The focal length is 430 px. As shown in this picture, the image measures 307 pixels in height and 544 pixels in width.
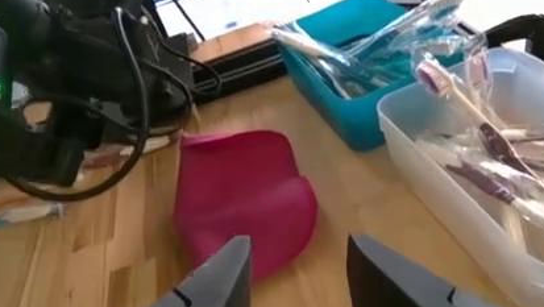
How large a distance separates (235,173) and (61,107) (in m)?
0.15

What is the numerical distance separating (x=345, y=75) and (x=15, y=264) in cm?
37.9

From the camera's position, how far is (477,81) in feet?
1.07

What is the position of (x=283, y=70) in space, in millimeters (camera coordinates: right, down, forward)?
(15, -103, 541)

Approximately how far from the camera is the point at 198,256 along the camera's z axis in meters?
0.34

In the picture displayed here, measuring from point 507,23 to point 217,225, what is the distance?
1.132 ft

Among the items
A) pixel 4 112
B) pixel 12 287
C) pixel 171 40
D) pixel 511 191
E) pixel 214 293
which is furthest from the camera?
pixel 171 40

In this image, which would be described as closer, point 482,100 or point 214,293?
point 214,293

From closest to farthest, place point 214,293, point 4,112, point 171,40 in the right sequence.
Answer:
point 214,293 → point 4,112 → point 171,40

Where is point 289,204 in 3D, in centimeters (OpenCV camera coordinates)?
(1.4, 4.1, 34.3)

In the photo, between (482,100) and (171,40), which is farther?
(171,40)

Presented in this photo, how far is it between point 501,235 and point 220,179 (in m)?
0.24

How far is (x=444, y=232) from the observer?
316 millimetres

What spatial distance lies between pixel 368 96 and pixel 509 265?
0.17 m

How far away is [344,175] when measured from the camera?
0.39 meters

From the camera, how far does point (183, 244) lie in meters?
0.37

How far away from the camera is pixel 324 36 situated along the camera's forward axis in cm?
51.0

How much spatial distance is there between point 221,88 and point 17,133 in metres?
0.31

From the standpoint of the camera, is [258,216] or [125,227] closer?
[258,216]

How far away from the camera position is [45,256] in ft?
1.35

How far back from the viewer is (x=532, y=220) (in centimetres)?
24.0

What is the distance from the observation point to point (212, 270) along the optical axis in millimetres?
80

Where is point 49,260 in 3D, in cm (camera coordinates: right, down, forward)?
(-21.6, 10.3, 40.4)
